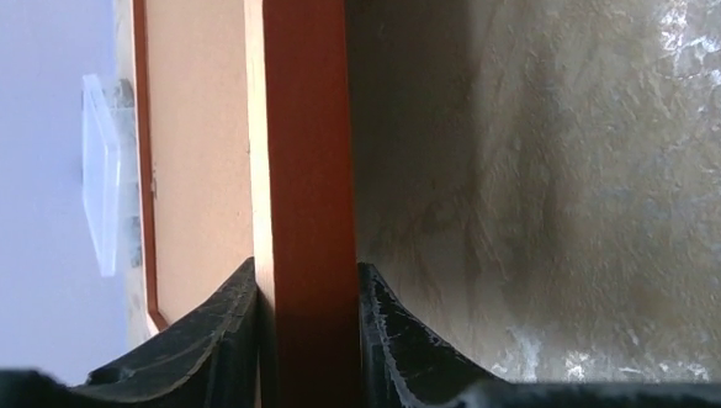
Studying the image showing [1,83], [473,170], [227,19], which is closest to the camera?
[473,170]

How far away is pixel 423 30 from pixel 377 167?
59 millimetres

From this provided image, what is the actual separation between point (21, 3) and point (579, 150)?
2.104 feet

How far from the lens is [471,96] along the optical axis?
6.81 inches

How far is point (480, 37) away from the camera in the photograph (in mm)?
166

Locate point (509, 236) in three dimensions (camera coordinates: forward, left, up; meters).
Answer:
(0.169, -0.047, -0.010)

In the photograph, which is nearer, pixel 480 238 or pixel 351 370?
pixel 351 370

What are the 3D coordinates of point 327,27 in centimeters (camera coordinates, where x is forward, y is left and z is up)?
(11.7, 0.7, 4.0)

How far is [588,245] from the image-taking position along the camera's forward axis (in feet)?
0.483

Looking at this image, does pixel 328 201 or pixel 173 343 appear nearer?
pixel 173 343

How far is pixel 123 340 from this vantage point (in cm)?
80.8

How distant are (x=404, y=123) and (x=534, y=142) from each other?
59mm

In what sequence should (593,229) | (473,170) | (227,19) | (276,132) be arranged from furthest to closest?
(227,19), (473,170), (593,229), (276,132)

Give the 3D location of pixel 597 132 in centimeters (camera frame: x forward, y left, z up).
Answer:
(14.0, -6.2, 1.9)

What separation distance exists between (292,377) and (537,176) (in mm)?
91

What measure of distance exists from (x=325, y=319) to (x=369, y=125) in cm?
11.8

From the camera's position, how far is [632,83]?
13.1cm

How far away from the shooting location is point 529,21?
15.1 cm

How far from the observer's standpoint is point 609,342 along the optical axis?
14.7 cm

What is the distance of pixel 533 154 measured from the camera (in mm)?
158

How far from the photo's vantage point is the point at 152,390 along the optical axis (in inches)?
2.54

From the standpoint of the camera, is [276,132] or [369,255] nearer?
[276,132]

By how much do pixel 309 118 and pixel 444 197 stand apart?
8.6 cm
